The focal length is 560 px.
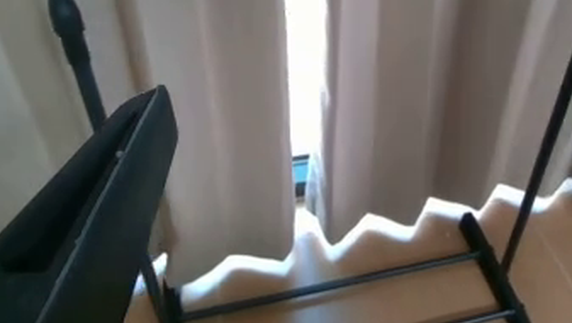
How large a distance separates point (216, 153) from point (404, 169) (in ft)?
1.419

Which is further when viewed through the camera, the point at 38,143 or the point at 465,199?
the point at 465,199

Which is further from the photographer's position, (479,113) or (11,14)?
(479,113)

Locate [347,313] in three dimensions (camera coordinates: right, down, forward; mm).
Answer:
(143, 349, 1298)

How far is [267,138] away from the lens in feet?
3.675

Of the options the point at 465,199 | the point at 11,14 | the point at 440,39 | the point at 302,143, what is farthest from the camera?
the point at 465,199

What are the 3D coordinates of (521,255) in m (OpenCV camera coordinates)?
(0.597, 0.239, 1.374)

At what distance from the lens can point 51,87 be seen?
984mm

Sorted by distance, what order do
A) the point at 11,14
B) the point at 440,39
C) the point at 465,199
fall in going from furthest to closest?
the point at 465,199
the point at 440,39
the point at 11,14

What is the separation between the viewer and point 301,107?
1129 millimetres

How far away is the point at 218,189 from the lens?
1226 mm

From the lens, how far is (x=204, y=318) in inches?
51.54

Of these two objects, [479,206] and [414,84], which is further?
[479,206]

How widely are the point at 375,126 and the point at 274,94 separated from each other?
0.928 ft

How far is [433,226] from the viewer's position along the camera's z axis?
145.8 cm

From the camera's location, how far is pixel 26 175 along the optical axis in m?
1.129

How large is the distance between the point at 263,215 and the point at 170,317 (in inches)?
11.90

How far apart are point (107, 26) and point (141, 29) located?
0.227 feet

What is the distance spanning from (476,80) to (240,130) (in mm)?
510

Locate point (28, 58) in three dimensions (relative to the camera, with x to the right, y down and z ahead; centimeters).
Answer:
(-42.3, -17.1, 95.1)

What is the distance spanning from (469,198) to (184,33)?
33.94 inches

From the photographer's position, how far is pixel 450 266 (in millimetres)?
1368

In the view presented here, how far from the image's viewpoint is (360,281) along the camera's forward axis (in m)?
1.346
